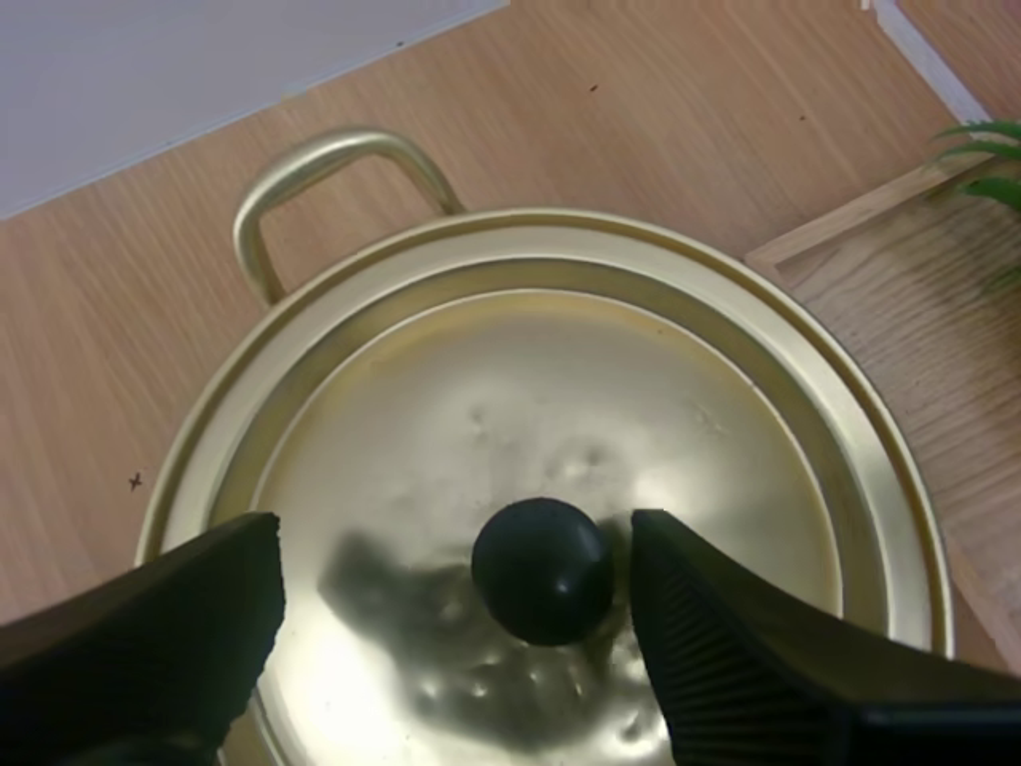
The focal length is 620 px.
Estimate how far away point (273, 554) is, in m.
0.114
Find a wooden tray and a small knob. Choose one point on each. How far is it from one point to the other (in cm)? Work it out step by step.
Wooden tray: pixel (895, 270), depth ≈ 22.2 cm
Small knob: pixel (540, 554), depth ≈ 10.6 cm
Offset across the image ≈ 14.9 cm
Depth offset = 22.2 − 10.6 = 11.6 cm
Straight-line distance = √(offset across the image² + depth offset²) = √(14.9² + 11.6²) = 18.9 cm
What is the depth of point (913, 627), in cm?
13.1
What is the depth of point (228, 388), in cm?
13.7
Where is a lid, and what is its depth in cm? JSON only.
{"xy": [490, 359], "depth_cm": 14.5}
